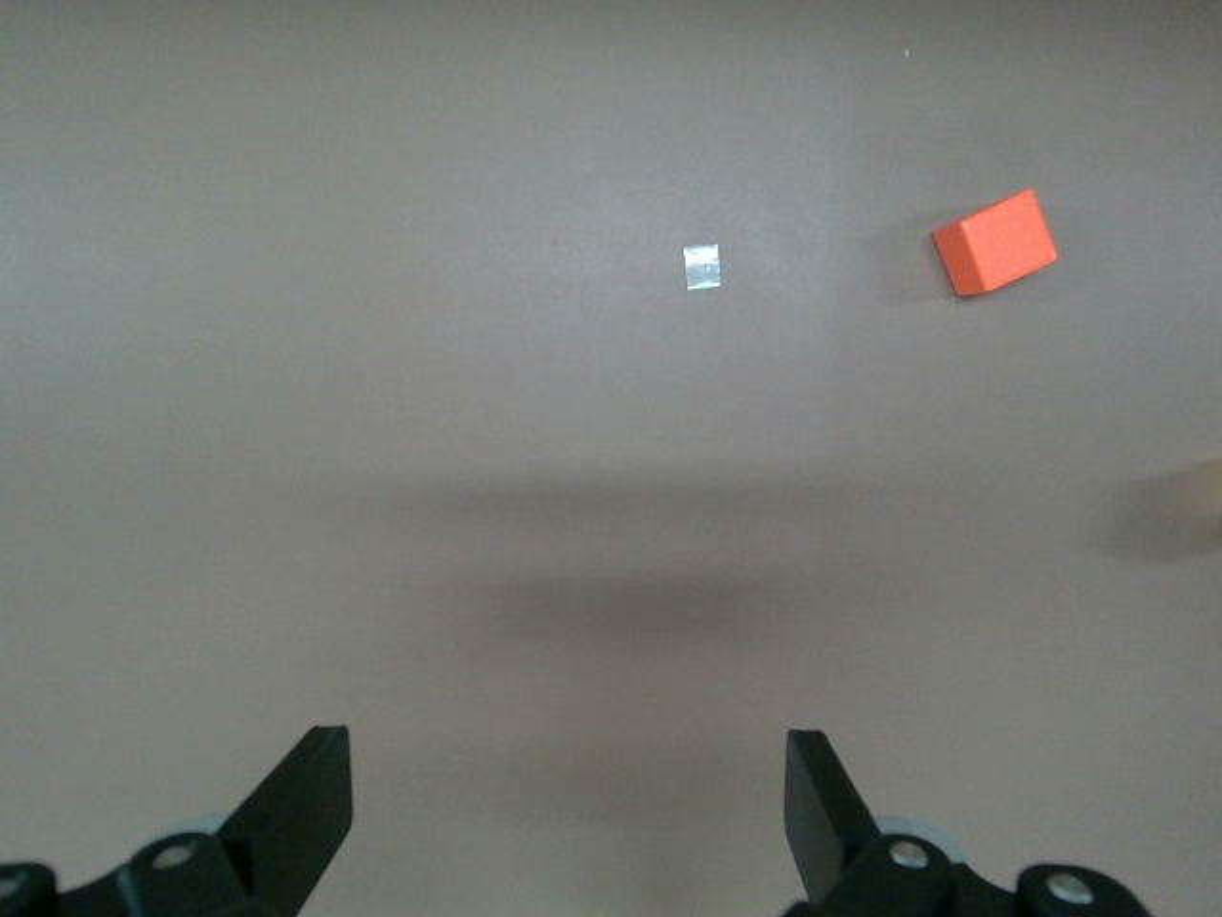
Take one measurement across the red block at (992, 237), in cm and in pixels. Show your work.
Physical size ~ 4.8 cm
Edge pixels: (981, 211), (1011, 279)
Size in pixels = sqrt((1011 - 981)**2 + (279 - 211)**2) = 74 px
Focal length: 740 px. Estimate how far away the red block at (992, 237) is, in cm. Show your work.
Depth = focal length * physical size / size in pixels = 740 * 4.8 / 74 = 48.0 cm
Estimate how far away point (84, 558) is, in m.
0.582
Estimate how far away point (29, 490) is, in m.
0.575
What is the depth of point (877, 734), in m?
0.575
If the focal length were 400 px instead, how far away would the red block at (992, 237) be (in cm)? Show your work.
Depth = focal length * physical size / size in pixels = 400 * 4.8 / 74 = 25.9 cm
